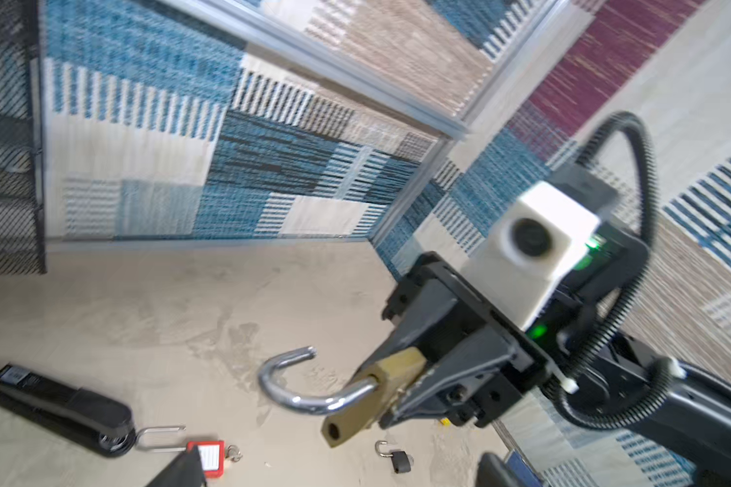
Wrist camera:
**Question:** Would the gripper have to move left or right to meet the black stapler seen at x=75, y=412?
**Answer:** Left

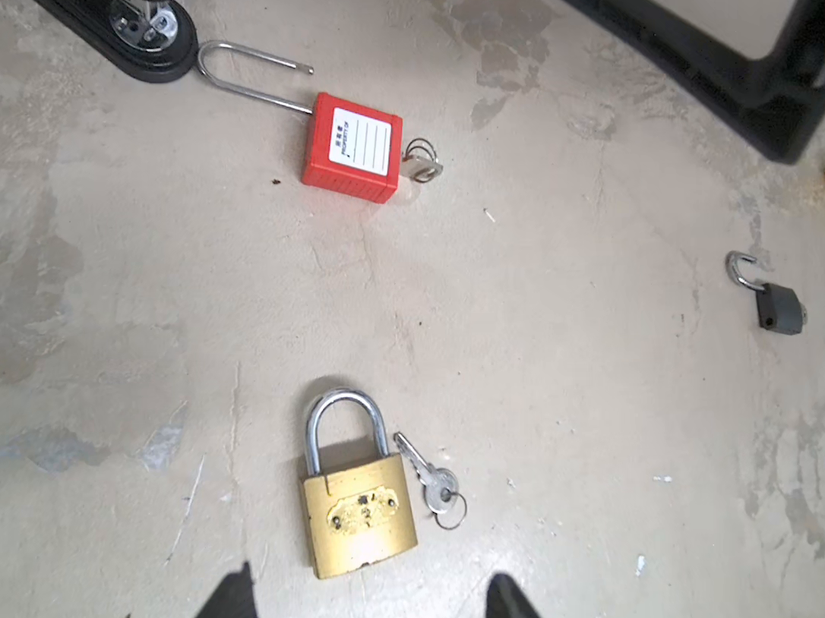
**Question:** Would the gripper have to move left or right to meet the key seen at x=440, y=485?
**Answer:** Right

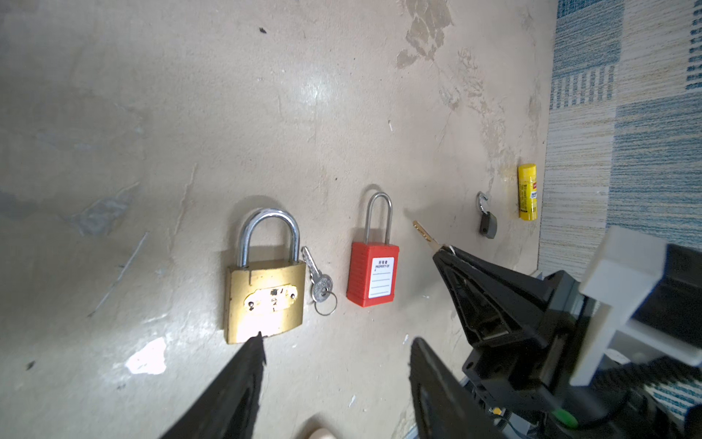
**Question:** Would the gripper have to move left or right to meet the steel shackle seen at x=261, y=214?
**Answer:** Left

